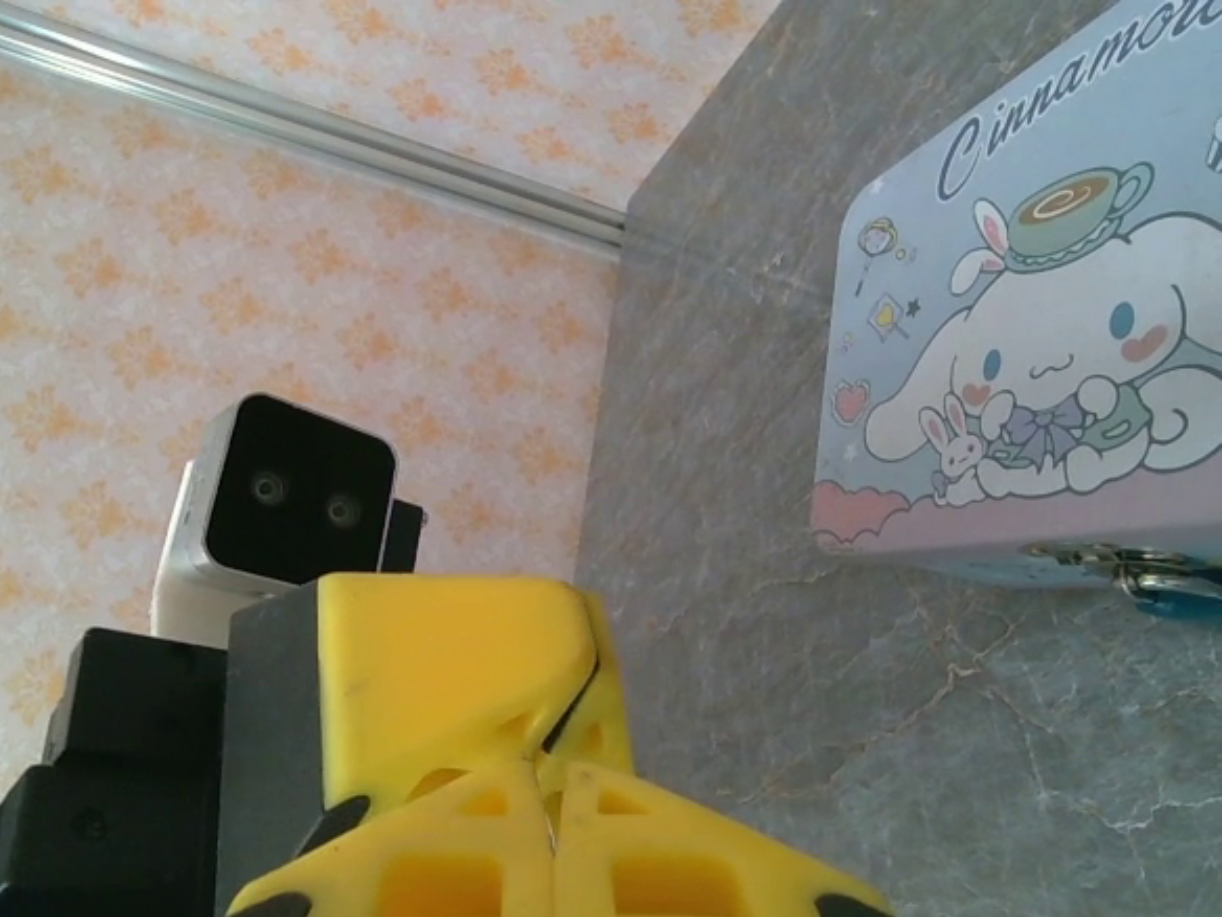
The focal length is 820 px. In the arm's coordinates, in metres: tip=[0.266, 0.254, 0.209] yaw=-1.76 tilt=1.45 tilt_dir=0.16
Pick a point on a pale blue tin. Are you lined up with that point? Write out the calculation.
Pale blue tin: pixel (1013, 315)
Spot straight below the gripper: right of the image
Gap right in the image ~ 0.014 m, ignoring height (the point only appears left of the landing spot because of the viewpoint)
Gap up in the image ~ 0.134 m
Image right, in the arm's axes = (cos(yaw), sin(yaw)) = (cos(-1.76), sin(-1.76)) = (-0.188, -0.982)
Image up, in the arm's axes = (-sin(yaw), cos(yaw)) = (0.982, -0.188)
Move = gap right * image right + gap up * image up = 0.014 * (-0.188, -0.982) + 0.134 * (0.982, -0.188) = (0.129, -0.039) m
Goal = tip + move = (0.266, 0.254) + (0.129, -0.039) = (0.395, 0.215) m
Length of the move = sqrt(0.129**2 + (-0.039)**2) = 0.135 m
Lined up (within 0.02 m)? 0.135 >= 0.02, so no
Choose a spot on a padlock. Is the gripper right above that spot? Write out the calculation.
Padlock: pixel (1181, 589)
Spot straight below the gripper: right of the image
Gap right in the image ~ -0.007 m
Gap up in the image ~ 0.074 m
Image right, in the arm's axes = (cos(yaw), sin(yaw)) = (cos(-1.76), sin(-1.76)) = (-0.188, -0.982)
Image up, in the arm's axes = (-sin(yaw), cos(yaw)) = (0.982, -0.188)
Move = gap right * image right + gap up * image up = -0.007 * (-0.188, -0.982) + 0.074 * (0.982, -0.188) = (0.074, -0.007) m
Goal = tip + move = (0.266, 0.254) + (0.074, -0.007) = (0.340, 0.247) m
Length of the move = sqrt(0.074**2 + (-0.007)**2) = 0.074 m
Lined up (within 0.02 m)? 0.074 >= 0.02, so no
